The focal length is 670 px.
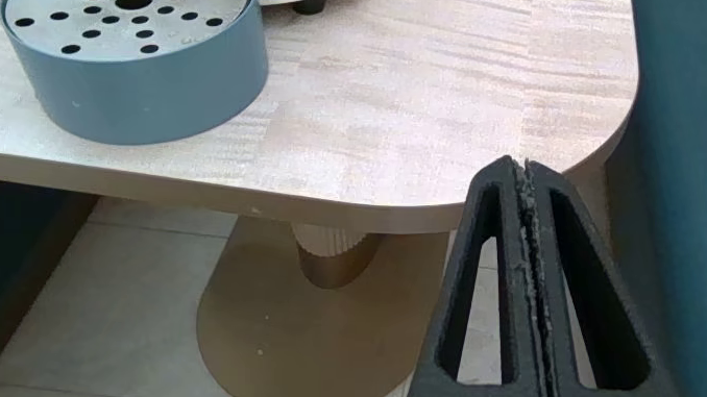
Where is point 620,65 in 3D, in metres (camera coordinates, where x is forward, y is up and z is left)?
(0.394, 0.083, -0.165)

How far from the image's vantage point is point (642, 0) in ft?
3.301

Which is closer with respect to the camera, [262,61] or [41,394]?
[262,61]

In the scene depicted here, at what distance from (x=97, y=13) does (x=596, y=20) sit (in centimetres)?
29.9

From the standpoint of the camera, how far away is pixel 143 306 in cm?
118.4

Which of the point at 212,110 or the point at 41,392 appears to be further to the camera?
the point at 41,392

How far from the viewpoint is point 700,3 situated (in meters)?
0.998

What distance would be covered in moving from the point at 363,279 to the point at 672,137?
591 millimetres

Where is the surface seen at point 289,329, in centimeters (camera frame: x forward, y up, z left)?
(113.2, -21.8, 10.3)

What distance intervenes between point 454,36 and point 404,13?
0.041m

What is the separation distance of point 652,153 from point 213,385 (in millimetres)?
739

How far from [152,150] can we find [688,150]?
66.1cm

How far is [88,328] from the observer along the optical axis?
3.813ft

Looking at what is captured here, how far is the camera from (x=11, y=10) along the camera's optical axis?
0.353 m

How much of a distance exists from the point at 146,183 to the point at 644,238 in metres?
0.617

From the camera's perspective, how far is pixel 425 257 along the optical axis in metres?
1.212

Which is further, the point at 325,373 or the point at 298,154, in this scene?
the point at 325,373

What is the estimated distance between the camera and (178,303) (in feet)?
3.879

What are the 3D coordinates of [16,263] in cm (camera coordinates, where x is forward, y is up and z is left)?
(110.6, -10.0, 51.2)

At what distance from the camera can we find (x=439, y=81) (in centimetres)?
38.4

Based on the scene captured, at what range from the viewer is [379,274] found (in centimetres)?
119.4
